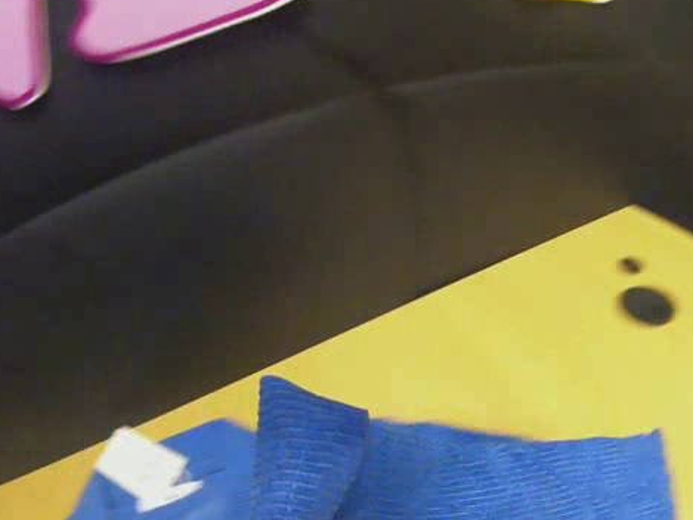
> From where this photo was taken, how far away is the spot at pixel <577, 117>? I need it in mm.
440 mm
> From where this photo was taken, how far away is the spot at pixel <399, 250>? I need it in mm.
443 mm
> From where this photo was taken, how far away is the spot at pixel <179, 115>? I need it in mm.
312 mm
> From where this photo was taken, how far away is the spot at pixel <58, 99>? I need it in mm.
270 mm
